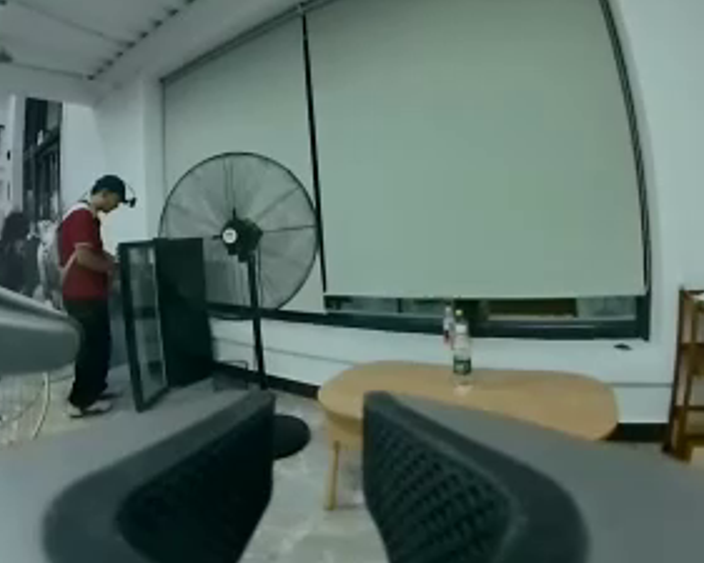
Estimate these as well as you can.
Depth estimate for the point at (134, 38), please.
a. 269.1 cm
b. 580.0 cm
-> a
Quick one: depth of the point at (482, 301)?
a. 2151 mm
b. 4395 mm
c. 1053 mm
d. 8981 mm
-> a
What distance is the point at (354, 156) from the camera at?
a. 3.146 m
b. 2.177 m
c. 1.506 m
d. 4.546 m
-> b
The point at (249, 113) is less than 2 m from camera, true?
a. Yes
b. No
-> b
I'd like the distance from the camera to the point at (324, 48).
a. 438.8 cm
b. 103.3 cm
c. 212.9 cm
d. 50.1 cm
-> c
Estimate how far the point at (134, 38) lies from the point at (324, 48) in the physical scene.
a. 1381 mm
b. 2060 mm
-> b
